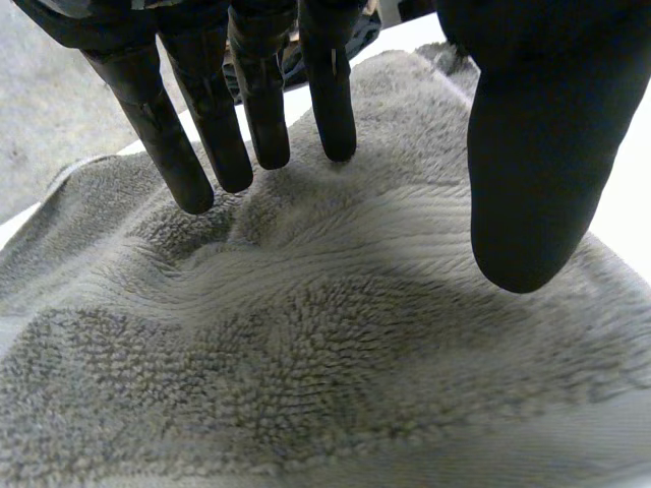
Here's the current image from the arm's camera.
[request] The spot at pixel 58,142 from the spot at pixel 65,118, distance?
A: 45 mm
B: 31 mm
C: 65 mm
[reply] A
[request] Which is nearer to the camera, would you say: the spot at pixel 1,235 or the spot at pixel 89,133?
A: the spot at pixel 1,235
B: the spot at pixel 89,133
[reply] A
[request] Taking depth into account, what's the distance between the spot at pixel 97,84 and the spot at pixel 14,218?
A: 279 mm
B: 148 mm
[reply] A
